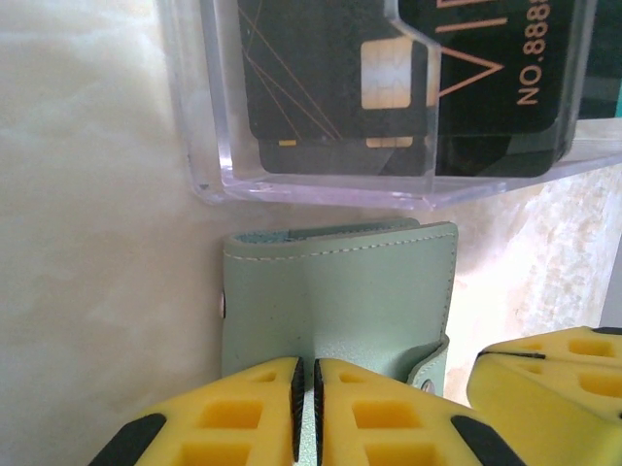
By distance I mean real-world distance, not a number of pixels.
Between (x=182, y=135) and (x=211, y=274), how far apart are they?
1.25 inches

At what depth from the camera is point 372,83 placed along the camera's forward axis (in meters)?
0.07

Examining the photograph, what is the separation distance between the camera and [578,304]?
0.35 metres

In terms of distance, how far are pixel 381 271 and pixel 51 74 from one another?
81 millimetres

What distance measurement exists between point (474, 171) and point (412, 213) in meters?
0.07

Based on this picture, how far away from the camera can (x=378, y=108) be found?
0.218 feet

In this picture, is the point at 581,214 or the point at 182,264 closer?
the point at 182,264

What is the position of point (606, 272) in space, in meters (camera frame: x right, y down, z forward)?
(0.328, 0.039, 0.410)

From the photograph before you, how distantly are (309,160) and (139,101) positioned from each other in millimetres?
34

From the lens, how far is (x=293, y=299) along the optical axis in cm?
8.8

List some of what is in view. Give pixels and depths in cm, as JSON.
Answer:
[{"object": "card holder", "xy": [340, 291], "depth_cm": 9.4}]

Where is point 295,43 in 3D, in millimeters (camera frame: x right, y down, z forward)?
(-2, -35, 68)

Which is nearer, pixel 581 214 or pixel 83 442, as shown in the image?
pixel 83 442

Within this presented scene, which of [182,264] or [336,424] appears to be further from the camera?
[182,264]

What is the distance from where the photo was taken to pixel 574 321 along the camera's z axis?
1.163 feet

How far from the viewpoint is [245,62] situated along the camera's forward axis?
7.4cm

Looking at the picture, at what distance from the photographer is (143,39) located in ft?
0.23

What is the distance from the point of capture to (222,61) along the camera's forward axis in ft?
0.26
